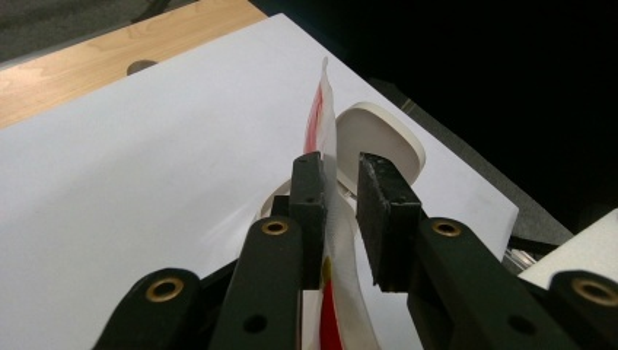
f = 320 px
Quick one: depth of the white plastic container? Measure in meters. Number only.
0.225

